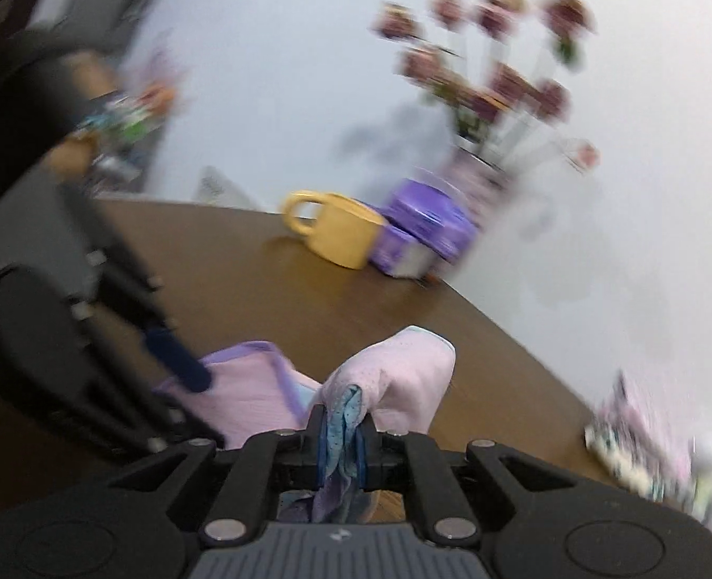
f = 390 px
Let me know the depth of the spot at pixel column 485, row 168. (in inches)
25.4 inches
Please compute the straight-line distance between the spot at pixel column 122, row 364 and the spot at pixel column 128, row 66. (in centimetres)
251.7 centimetres
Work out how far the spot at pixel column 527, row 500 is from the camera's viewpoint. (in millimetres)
60 millimetres
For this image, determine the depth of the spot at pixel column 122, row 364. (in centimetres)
12.8 centimetres
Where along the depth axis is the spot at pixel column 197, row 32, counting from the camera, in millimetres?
1395 millimetres
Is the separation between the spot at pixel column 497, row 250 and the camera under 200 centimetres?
Yes
